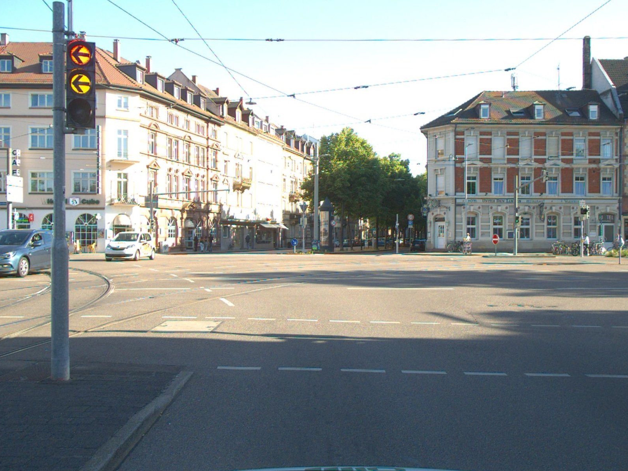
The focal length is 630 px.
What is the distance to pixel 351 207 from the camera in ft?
244

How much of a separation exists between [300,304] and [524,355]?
221 inches

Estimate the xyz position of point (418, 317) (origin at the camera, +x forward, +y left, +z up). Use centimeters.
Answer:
(1134, -188, -140)

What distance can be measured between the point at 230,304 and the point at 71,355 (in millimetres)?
6446

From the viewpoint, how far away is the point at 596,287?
17718mm

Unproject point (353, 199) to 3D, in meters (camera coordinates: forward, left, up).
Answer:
(68.55, -4.27, 3.69)

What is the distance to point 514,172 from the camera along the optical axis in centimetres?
5780

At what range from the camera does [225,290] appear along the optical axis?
15.6 metres

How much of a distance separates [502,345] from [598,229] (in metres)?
54.5

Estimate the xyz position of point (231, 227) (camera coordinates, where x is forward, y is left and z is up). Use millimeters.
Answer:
(79564, 10312, 1021)

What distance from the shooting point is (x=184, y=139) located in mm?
67707

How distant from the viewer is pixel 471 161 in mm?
57447

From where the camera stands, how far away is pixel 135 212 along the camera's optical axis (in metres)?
58.8

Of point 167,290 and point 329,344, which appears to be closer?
point 329,344

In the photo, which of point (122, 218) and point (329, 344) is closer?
point (329, 344)

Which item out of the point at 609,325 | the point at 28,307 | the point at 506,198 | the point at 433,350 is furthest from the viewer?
the point at 506,198

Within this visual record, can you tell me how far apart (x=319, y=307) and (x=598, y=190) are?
5251 centimetres

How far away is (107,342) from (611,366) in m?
6.22

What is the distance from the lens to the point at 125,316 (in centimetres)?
1078

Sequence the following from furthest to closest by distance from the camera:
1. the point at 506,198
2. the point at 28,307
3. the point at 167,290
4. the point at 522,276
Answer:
1. the point at 506,198
2. the point at 522,276
3. the point at 167,290
4. the point at 28,307

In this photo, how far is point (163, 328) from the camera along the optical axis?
936cm

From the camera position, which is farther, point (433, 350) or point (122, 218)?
point (122, 218)

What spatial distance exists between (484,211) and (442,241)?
4.55m
